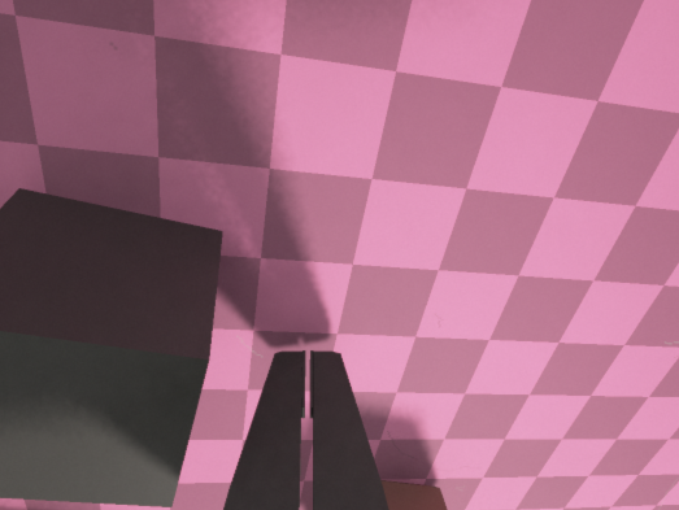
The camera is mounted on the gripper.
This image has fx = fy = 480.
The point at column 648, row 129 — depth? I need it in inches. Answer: 4.0in
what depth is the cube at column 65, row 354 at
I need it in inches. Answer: 2.5in
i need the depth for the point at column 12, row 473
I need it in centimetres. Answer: 7.5cm
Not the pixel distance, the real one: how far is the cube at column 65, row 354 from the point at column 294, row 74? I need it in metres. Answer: 0.058m
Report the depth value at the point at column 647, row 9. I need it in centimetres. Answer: 9.0cm
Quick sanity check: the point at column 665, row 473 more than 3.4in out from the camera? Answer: yes
